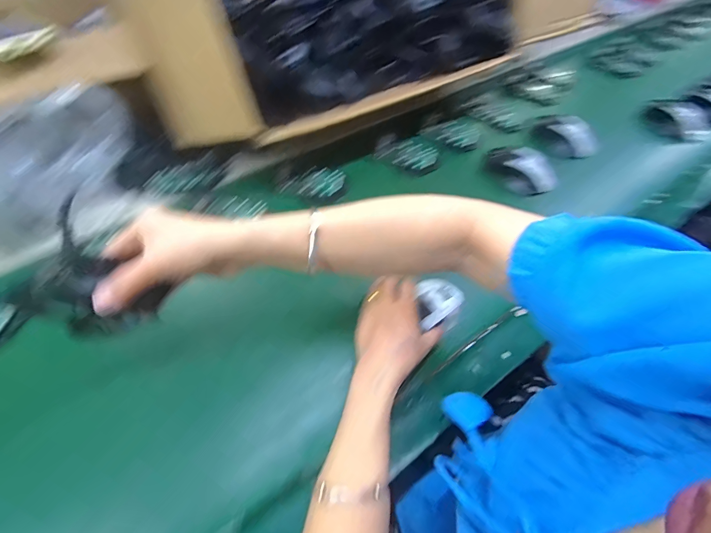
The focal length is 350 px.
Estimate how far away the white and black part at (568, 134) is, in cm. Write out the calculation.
Edge pixels: (531, 136), (596, 136)
Actual size ≈ 11.9 cm
Apparent size = 596 - 531 = 65 px
Distance from the camera = focal length * actual size / apparent size = 350 * 11.9 / 65 = 64.1 cm
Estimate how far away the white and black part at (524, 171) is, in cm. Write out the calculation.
Edge pixels: (485, 170), (554, 170)
Actual size ≈ 11.6 cm
Apparent size = 554 - 485 = 69 px
Distance from the camera = focal length * actual size / apparent size = 350 * 11.6 / 69 = 58.8 cm
